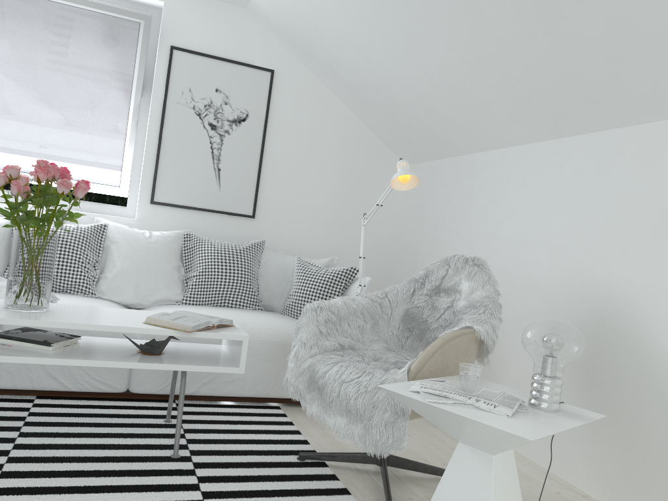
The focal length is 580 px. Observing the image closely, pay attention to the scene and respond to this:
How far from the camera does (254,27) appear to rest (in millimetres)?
4082

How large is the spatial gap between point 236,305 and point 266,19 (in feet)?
6.53

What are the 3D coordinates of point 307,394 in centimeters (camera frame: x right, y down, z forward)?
(-11, 58, 232)

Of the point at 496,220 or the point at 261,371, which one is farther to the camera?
the point at 496,220

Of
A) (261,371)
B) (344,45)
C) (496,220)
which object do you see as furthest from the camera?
(344,45)

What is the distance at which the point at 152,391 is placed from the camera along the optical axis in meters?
2.94

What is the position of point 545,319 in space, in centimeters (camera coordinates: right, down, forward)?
(65, 21, 178)

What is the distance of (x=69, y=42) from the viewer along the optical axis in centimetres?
372

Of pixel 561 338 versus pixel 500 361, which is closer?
pixel 561 338

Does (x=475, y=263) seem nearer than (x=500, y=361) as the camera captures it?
Yes

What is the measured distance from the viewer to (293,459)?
2.46 m

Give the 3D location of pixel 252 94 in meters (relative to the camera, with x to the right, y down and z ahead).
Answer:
(-0.57, -1.11, 4.10)

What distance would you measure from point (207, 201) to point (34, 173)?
1882 mm

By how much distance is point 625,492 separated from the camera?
2.35 m

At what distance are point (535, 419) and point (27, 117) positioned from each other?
3744 mm

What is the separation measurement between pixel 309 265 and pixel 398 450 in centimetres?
170

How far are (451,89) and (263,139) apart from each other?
4.86 feet

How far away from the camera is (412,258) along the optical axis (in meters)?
4.28

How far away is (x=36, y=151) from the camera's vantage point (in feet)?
13.3

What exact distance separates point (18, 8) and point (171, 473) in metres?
3.01

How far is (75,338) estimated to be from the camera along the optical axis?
2.36 m

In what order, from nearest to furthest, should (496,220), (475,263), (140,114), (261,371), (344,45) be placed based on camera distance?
1. (475,263)
2. (261,371)
3. (496,220)
4. (344,45)
5. (140,114)

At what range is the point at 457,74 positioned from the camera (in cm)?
307
